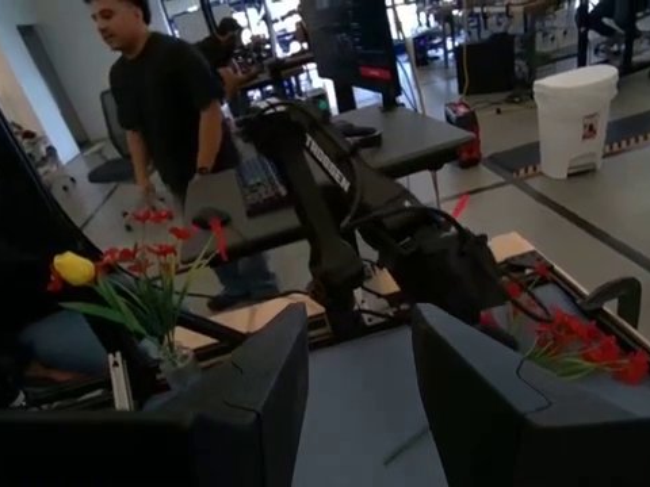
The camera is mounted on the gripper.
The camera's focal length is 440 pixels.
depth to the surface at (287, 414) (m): 0.079
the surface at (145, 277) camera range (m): 0.584
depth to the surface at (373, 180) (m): 0.517
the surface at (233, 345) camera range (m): 0.738
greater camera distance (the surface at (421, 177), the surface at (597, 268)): surface at (421, 177)
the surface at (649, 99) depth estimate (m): 3.729
